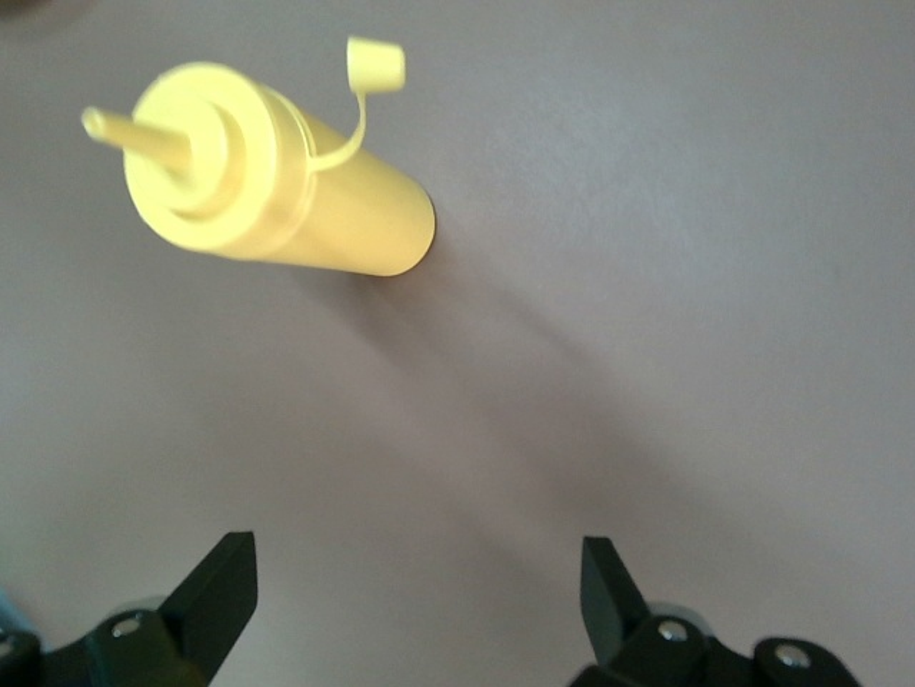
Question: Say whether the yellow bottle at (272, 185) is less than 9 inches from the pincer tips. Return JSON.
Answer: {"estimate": true}

